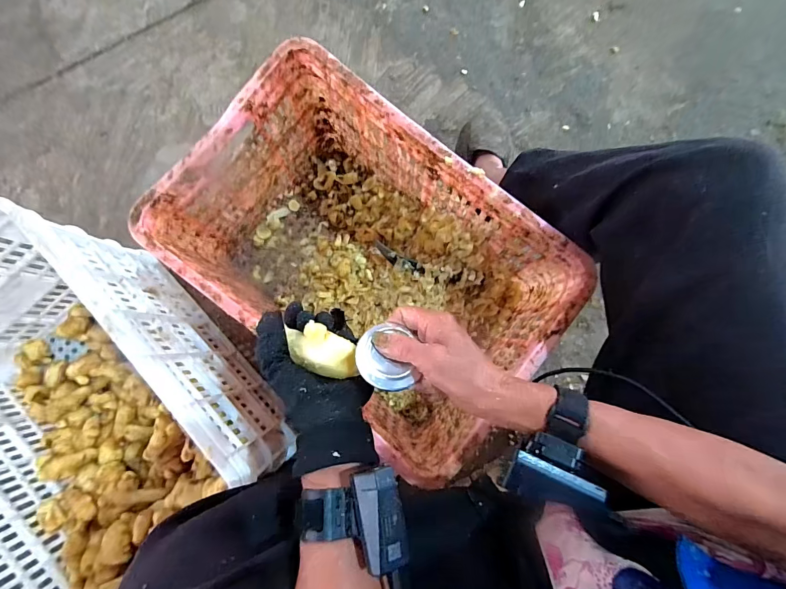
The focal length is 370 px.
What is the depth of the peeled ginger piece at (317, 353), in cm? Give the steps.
Endpoints: (284, 330), (359, 373)
True size ≈ 8.1 cm
Size in pixels = √((359 − 284)² + (373 − 330)²) = 86 px
Depth = focal length × true size ÷ size in pixels = 370 × 8.1 ÷ 86 = 34.8 cm
